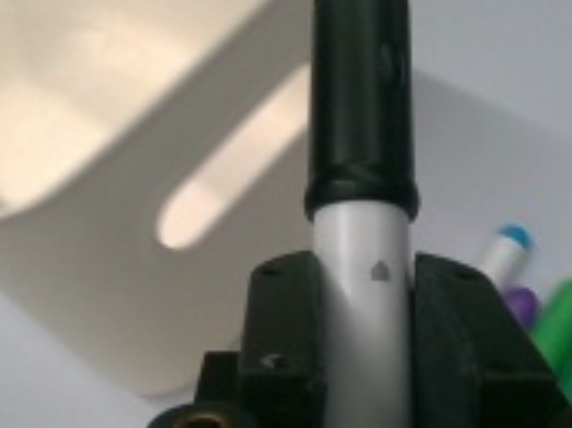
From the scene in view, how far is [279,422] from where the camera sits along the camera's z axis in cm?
7.2

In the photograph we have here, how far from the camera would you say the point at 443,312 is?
0.277ft

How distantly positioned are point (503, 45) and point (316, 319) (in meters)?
0.34

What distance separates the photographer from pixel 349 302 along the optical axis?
9.4 centimetres

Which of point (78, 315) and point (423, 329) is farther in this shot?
point (78, 315)

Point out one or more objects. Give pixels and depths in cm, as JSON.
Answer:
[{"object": "black-capped marker", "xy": [359, 172], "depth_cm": 10.0}]

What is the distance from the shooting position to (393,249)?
0.321 feet

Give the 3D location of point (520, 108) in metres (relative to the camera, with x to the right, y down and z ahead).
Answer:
(0.117, -0.052, 0.365)

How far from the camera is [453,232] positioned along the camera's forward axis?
330mm

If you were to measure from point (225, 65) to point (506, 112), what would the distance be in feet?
0.66

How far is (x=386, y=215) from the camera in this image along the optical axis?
0.10m

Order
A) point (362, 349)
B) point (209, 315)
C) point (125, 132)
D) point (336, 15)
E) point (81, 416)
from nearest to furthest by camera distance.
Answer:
point (362, 349) < point (336, 15) < point (125, 132) < point (209, 315) < point (81, 416)

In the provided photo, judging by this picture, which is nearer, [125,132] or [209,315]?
[125,132]

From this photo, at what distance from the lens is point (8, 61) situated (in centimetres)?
43.2

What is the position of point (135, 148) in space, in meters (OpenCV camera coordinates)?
(-0.041, -0.018, 0.201)

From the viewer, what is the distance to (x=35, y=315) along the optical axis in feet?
0.78

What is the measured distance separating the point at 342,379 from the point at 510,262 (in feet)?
0.76

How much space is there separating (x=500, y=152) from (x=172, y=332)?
0.18 meters
